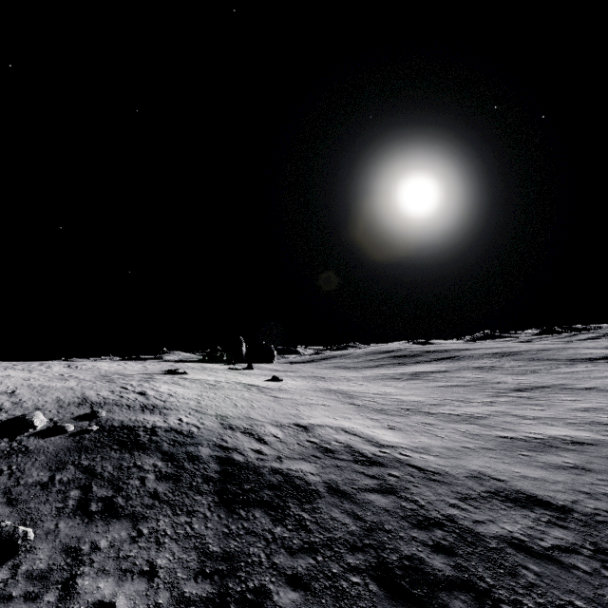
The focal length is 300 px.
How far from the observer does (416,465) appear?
13523mm

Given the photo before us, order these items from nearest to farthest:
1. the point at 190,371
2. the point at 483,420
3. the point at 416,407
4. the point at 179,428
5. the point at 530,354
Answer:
the point at 179,428 < the point at 483,420 < the point at 416,407 < the point at 190,371 < the point at 530,354

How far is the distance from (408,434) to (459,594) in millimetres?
10895

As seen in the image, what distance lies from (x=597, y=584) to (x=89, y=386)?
27218 millimetres

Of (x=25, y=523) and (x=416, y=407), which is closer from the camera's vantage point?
(x=25, y=523)

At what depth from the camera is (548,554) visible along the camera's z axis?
8211 mm

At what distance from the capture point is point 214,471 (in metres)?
12.4

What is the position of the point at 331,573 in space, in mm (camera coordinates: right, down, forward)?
(689, 6852, 7734)

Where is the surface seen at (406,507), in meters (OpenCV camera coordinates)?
(3.47, 6.92, 10.32)

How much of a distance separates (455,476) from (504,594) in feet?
18.9

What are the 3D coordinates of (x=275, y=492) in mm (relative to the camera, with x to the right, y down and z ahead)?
(-1066, 6935, 11180)

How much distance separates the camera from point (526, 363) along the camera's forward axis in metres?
51.3

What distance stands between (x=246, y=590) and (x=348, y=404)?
19.1 m

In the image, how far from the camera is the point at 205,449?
1405cm

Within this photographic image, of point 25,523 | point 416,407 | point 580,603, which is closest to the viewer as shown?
point 580,603

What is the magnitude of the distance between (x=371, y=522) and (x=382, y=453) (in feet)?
17.6

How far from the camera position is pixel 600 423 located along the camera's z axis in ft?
60.7

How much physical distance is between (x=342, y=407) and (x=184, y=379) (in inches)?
687

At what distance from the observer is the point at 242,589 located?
23.8ft

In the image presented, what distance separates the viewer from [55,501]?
32.4 ft

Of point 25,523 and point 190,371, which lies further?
point 190,371

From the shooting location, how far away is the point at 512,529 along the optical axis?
30.3 feet

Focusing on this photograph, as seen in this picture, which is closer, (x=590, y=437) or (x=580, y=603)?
(x=580, y=603)
